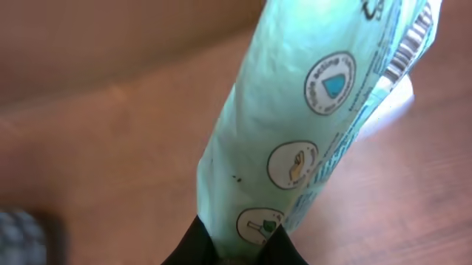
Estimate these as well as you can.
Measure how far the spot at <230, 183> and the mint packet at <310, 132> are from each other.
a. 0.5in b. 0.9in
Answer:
b
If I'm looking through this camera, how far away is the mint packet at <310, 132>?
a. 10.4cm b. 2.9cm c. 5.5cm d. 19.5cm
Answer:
c
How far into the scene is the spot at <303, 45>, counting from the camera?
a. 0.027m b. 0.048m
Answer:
b
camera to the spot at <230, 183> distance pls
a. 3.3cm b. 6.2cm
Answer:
b
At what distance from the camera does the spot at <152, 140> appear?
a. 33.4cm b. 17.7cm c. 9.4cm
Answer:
a
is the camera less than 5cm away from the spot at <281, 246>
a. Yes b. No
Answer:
b
